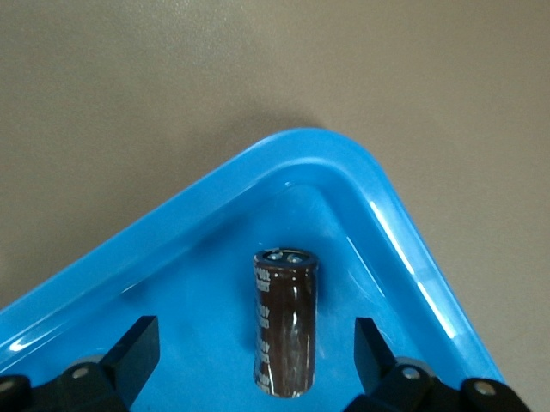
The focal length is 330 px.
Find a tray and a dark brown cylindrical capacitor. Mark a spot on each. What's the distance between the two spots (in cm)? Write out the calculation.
Tray: pixel (306, 189), depth ≈ 16.0 cm
Dark brown cylindrical capacitor: pixel (284, 270), depth ≈ 13.3 cm
Offset in the image plane ≈ 3.6 cm
Depth offset = 16.0 − 13.3 = 2.7 cm
Distance = √(offset in the image plane² + depth offset²) = √(3.6² + 2.7²) = 4.5 cm
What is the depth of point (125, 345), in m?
0.124
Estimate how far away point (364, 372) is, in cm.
13.2
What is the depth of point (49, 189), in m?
0.159
